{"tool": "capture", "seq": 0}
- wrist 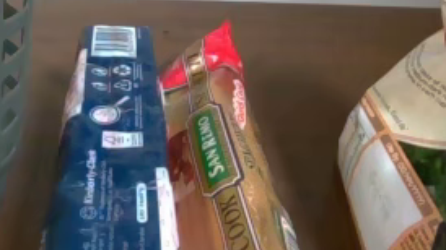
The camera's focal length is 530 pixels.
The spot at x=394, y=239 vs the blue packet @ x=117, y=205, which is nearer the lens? the blue packet @ x=117, y=205
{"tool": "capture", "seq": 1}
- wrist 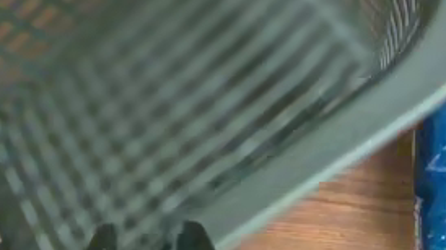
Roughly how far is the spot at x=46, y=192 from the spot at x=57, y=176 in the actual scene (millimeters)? 19mm
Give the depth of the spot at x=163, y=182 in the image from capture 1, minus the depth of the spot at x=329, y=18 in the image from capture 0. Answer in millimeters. -184mm
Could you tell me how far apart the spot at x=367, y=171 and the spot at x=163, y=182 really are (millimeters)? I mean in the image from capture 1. 164mm
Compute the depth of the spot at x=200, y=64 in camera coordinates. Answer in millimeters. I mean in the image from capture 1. 461mm
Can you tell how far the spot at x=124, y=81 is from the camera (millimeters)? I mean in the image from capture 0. 325mm
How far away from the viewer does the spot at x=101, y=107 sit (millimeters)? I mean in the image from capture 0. 302mm
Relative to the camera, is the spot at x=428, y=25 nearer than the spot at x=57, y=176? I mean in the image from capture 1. yes
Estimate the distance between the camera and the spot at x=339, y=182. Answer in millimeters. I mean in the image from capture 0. 397mm
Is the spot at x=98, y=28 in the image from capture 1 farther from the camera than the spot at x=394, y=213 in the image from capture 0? yes
